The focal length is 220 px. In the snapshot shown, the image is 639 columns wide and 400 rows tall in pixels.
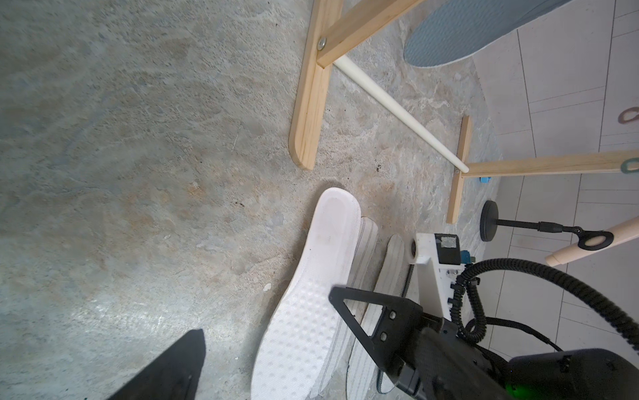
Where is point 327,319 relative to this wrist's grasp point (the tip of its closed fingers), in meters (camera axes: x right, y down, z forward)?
(0.021, 0.070, 0.168)

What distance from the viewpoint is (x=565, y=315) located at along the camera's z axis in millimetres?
572

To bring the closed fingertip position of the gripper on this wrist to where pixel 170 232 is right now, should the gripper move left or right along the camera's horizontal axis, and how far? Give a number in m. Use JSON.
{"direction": "left", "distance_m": 0.106}

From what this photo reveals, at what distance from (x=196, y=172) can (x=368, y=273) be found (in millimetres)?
253

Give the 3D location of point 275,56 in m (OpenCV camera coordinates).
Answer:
(-0.033, -0.134, 0.209)

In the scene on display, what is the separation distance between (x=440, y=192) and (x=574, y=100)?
42.7 cm

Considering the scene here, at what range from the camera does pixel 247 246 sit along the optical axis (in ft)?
0.679

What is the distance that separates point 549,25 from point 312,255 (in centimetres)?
62.7

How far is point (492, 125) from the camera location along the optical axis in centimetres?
61.9

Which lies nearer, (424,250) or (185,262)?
(185,262)

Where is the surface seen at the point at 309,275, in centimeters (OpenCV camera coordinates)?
(-0.2, 6.7, 24.3)

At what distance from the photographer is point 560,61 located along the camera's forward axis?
0.475 m

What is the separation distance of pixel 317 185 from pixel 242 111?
10.3 centimetres

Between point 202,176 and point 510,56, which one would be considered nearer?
point 202,176

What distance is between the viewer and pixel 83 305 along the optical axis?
14.3 cm

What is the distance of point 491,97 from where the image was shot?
1.953 ft

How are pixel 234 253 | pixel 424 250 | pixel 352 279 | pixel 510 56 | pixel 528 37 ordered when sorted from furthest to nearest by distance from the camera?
pixel 510 56, pixel 528 37, pixel 352 279, pixel 424 250, pixel 234 253

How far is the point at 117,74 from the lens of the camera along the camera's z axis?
14.4cm

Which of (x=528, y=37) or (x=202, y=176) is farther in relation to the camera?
(x=528, y=37)

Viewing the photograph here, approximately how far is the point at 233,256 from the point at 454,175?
1.576 feet

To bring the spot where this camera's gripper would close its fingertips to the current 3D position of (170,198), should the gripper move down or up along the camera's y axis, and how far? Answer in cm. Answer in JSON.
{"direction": "up", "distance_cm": 5.8}

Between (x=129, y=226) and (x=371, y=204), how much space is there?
10.39 inches

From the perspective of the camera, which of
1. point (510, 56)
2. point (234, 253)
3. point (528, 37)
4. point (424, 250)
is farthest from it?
point (510, 56)

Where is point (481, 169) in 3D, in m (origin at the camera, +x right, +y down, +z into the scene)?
(0.348, -0.077, 0.453)

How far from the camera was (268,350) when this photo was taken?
8.70 inches

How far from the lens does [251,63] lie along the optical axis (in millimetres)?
196

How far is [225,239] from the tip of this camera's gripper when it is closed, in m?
0.126
